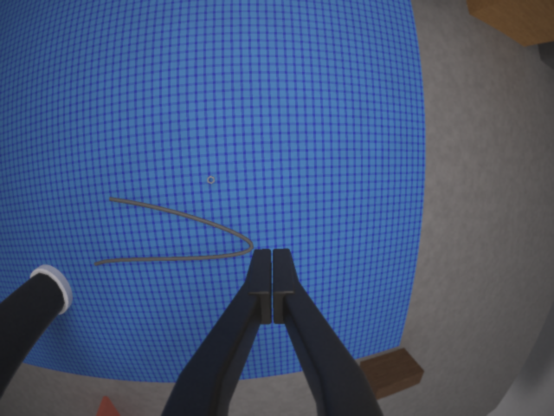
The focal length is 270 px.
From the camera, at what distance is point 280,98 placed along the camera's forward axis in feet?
1.123

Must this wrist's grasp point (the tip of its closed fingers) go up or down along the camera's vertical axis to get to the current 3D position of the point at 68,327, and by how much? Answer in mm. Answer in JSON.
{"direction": "down", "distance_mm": 194}

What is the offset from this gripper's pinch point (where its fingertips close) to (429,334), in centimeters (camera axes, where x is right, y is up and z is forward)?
(116.7, -93.8, 149.4)

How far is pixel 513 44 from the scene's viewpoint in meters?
1.264

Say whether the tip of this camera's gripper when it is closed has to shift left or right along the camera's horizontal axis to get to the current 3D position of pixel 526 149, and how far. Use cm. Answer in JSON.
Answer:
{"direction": "right", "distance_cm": 208.1}

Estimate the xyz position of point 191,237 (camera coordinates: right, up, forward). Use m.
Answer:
(-0.121, -0.041, 0.362)

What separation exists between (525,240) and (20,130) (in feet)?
10.221

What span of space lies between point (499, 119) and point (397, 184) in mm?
1801

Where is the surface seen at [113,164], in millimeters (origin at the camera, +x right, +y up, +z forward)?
(-228, 61, 320)

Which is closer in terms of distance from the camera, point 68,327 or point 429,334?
point 68,327

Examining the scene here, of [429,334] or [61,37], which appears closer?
[61,37]

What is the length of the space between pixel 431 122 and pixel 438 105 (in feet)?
0.411

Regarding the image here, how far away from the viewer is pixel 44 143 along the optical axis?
0.289 meters

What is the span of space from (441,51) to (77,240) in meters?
1.839

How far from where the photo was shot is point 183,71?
1.022 feet

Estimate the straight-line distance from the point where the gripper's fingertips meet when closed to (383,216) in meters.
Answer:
0.323

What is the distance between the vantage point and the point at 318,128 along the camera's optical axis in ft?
1.182

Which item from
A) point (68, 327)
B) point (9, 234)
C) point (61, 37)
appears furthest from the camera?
point (68, 327)

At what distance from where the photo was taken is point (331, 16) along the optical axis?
325mm

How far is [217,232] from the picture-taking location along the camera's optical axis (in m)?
0.367

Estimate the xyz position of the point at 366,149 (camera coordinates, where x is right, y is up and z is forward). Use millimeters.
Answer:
(135, 88, 379)

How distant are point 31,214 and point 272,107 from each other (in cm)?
42.5

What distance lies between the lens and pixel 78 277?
34.1 cm

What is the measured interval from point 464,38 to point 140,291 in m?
2.079

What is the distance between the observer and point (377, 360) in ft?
4.973

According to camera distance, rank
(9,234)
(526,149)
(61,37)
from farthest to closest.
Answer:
(526,149) → (9,234) → (61,37)

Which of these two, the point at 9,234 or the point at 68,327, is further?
the point at 68,327
